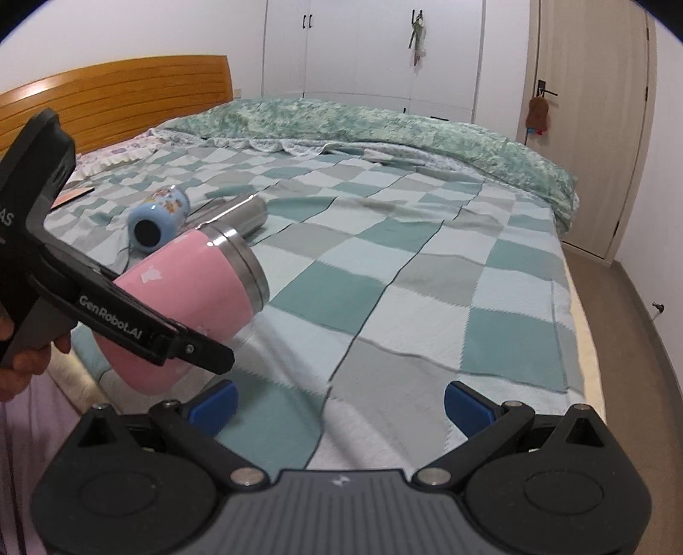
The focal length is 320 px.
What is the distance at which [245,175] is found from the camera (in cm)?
73.1

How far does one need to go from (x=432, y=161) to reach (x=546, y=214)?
0.38 meters

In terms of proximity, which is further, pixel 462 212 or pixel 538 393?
pixel 462 212

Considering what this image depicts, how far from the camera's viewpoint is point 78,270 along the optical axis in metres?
0.10

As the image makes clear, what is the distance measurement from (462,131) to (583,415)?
1054mm

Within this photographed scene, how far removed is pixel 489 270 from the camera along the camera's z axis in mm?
386

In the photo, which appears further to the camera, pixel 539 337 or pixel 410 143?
pixel 410 143

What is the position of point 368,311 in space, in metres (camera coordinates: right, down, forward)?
(0.025, 0.003, 0.324)

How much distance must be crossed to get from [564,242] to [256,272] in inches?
88.61

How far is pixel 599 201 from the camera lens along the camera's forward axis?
4.858 ft

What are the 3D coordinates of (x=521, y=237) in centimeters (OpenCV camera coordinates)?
(30.9, -12.4, 48.2)

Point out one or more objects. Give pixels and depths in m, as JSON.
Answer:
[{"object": "bed", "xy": [427, 256], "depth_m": 0.424}, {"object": "wooden headboard", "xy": [115, 98], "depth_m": 1.104}, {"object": "blue cup", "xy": [160, 220], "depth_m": 0.385}, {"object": "pink cup", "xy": [192, 299], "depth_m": 0.171}]

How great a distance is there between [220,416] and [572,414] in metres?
0.12

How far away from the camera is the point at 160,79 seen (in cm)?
130.1

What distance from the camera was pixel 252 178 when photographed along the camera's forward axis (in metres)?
0.70

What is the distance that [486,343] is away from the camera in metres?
0.28

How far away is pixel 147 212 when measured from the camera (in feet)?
1.23

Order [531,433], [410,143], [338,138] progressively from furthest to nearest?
[338,138]
[410,143]
[531,433]
